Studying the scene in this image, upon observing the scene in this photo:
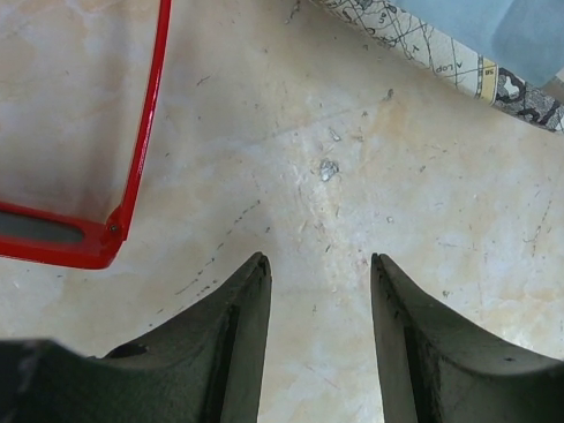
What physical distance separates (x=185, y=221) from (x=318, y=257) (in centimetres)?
5.9

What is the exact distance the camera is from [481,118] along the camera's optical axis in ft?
0.69

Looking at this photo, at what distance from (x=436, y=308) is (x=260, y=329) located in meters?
0.05

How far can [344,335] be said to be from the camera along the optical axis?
20.5 cm

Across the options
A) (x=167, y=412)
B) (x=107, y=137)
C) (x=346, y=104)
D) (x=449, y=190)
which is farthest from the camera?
(x=449, y=190)

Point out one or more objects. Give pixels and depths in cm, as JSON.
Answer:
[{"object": "map-printed case", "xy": [428, 40], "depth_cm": 14.5}]

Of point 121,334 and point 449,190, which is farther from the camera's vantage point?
point 449,190

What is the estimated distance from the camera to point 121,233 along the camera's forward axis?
137mm

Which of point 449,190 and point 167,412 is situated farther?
point 449,190

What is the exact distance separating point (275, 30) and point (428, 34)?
61 millimetres

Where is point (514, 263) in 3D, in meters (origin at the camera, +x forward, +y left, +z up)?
(0.231, -0.125, -0.028)

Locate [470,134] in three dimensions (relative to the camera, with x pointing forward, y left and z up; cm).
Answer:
(21.1, -9.1, 3.8)

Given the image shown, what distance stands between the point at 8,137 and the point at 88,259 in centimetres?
6.0

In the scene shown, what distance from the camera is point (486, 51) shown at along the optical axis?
0.14m

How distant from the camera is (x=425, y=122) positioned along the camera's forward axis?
20.3 centimetres

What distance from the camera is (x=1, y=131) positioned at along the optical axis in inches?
6.06

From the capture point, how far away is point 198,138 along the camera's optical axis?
17.3cm

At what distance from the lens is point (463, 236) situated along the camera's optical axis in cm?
21.8
